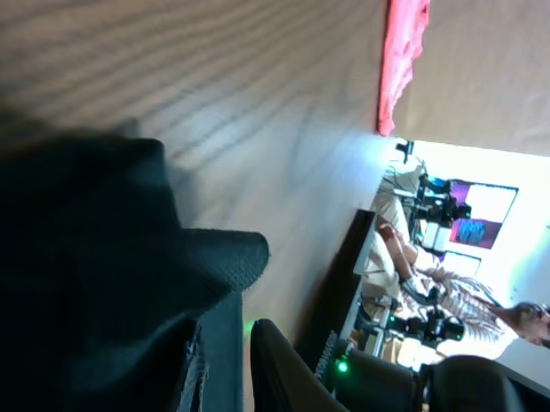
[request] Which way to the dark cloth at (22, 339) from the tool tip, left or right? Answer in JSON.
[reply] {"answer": "left"}
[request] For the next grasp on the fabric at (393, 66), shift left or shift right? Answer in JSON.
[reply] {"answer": "right"}
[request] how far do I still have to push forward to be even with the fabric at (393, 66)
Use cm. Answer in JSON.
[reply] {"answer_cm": 33.2}
